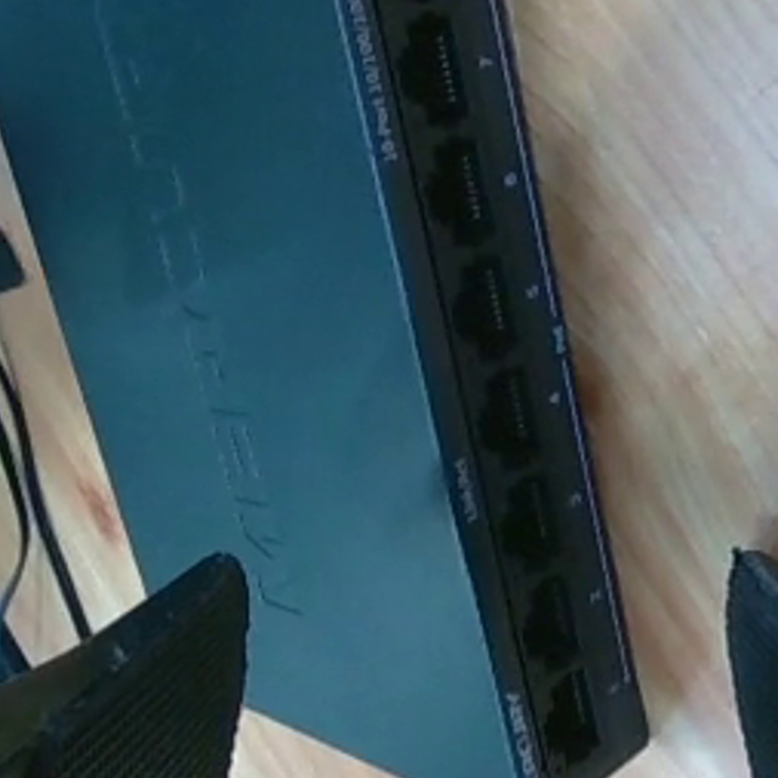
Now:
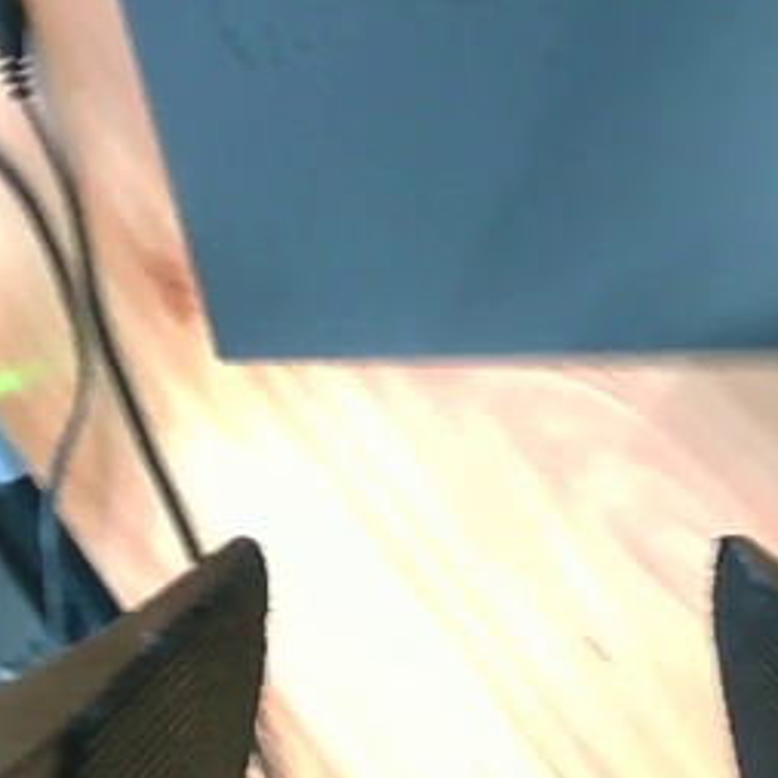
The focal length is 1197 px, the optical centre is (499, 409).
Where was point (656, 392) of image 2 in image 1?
hidden
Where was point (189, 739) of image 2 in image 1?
on the gripper
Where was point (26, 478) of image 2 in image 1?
out of view
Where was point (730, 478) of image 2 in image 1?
out of view
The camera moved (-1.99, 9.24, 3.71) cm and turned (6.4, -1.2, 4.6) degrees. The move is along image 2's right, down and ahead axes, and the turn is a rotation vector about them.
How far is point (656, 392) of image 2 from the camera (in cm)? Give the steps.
Match in image 1: hidden, so can't triangulate
Depth by eye ~ 17.2 cm
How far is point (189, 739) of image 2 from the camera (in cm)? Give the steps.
Match in image 1: it moves with the camera, so can't triangulate
Depth by eye ~ 11.5 cm
